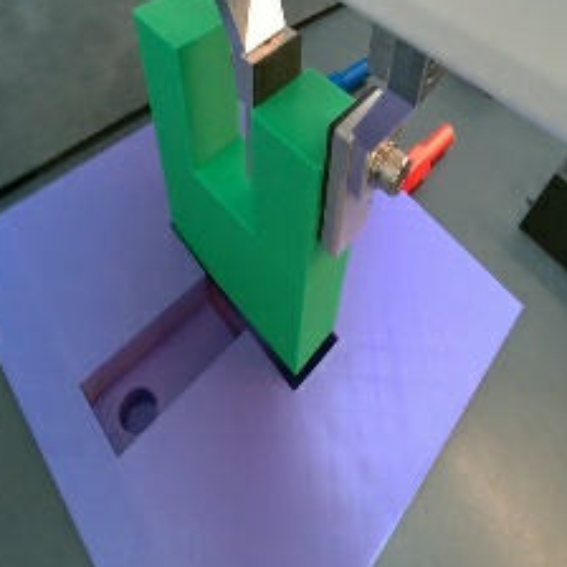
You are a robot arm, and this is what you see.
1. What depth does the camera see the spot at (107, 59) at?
0.320 m
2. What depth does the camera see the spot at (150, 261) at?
0.220 m
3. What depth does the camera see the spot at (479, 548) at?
0.228 m
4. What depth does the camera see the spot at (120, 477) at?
0.170 m
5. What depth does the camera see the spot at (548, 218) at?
0.322 m
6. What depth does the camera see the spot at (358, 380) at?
0.204 m
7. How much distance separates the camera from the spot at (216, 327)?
0.231 m
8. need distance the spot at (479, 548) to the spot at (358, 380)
0.109 m
